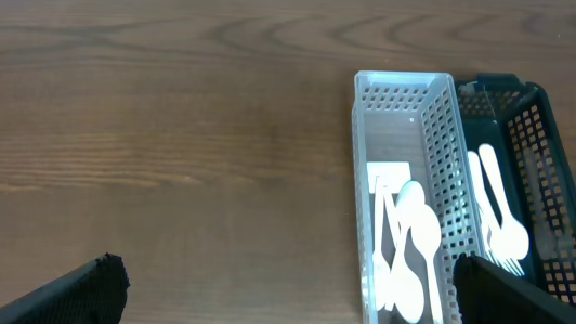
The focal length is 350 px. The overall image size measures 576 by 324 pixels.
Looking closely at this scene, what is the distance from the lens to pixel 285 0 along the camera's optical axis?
59.5 centimetres

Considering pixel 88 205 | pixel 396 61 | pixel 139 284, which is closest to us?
pixel 139 284

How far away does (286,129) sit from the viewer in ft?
1.68

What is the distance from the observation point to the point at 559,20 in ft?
1.96

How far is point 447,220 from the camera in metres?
0.44

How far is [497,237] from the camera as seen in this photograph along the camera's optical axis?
0.45m

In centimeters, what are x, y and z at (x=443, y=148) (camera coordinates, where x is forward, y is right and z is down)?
(45.3, 20.0, -1.7)

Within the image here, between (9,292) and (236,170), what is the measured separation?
312 millimetres

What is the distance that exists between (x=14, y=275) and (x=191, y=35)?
41.2cm

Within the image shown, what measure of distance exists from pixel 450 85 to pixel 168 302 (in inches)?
17.39

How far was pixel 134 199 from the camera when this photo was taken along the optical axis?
0.47 meters

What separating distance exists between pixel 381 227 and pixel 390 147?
0.12 meters

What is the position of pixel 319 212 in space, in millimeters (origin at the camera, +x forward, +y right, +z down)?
(473, 42, 68)

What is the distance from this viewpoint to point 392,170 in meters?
0.49

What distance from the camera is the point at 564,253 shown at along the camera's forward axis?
408 millimetres

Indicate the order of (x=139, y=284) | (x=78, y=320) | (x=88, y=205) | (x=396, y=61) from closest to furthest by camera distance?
(x=78, y=320)
(x=139, y=284)
(x=88, y=205)
(x=396, y=61)

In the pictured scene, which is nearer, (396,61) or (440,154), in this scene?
(440,154)

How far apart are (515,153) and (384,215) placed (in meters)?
0.21

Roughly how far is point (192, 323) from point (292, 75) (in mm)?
370

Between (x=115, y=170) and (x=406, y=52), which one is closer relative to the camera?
(x=115, y=170)

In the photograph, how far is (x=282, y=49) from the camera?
56.1 cm

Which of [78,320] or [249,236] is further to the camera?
[249,236]

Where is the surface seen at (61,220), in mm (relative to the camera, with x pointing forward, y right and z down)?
(459, -297, 76)
